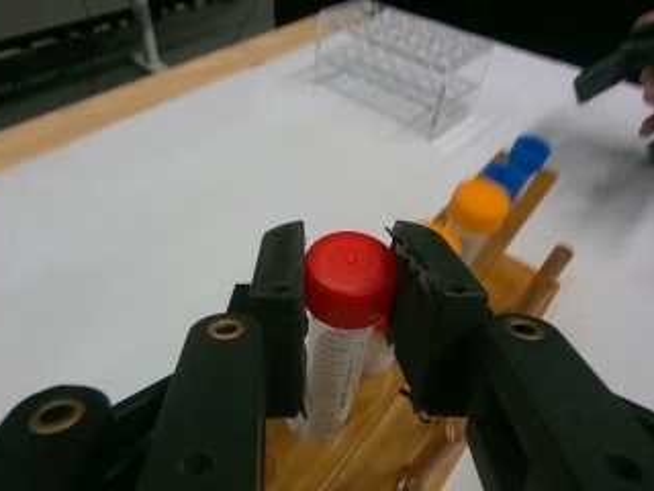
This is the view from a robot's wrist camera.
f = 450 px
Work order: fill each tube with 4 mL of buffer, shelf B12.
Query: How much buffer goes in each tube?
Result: Each tube gets 4 mL of buffer.
Query: depth from camera for the orange cap at (x=481, y=205)
Measure in inches. Tell me briefly.
Result: The depth is 6.6 inches.
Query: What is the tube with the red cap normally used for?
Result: Holding liquid samples
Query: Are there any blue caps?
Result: Yes, there are blue caps on the right side.
Query: From the point at (x=270, y=27), how far is the blue caps at (x=530, y=154) in inches? Tell me briefly.
Result: approx 92.3 inches
Query: How far does the blue caps at (x=530, y=154) lie from the point of view of this shot in inches? Tell me briefly.
Result: Close to 8.0 inches.
Query: Could you figure out which of the point at (x=577, y=271) and the red-capped tube at (x=348, y=279) is farther away? Tell me briefly.
Result: I'd go with the point at (x=577, y=271).
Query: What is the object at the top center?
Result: It is a clear plastic rack with holes in it.
